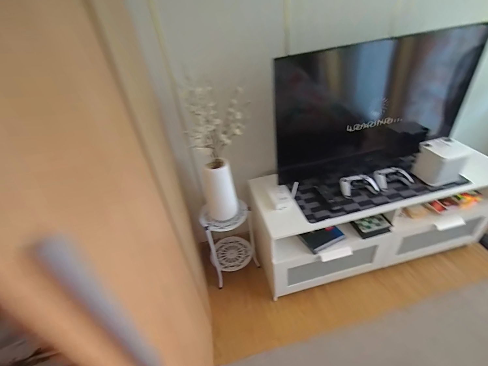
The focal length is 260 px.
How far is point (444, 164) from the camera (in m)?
1.08
